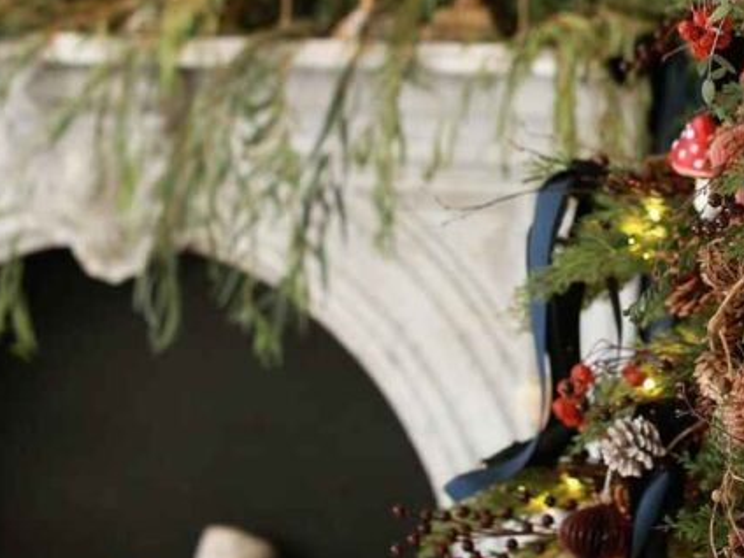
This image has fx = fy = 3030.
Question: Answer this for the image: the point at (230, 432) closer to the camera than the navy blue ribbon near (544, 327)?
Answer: no

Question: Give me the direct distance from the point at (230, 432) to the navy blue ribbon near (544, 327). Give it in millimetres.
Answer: 931mm

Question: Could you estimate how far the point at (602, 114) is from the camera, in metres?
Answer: 3.085m

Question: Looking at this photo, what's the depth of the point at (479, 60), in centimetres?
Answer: 307.1cm

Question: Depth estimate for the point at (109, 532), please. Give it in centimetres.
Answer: 355.3cm

